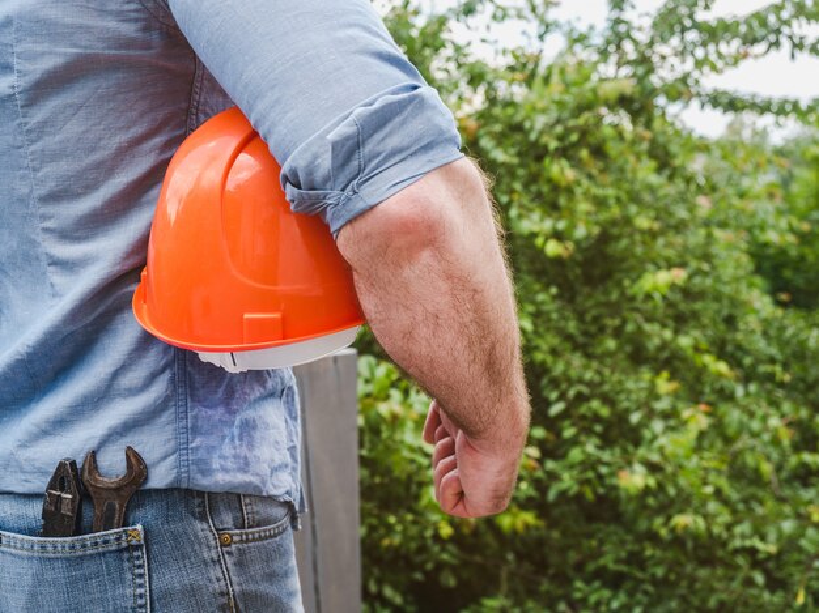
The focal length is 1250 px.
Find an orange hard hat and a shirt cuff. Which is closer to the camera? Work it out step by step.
Orange hard hat: at (241, 260), depth: about 100.8 cm
Shirt cuff: at (370, 154), depth: about 90.8 cm
Comparison: 90.8 < 100.8
Closer to the camera: shirt cuff
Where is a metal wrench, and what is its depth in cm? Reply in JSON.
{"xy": [113, 489], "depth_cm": 101.2}
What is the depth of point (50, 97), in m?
0.998
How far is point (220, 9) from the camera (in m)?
0.904
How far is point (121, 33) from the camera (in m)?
0.980
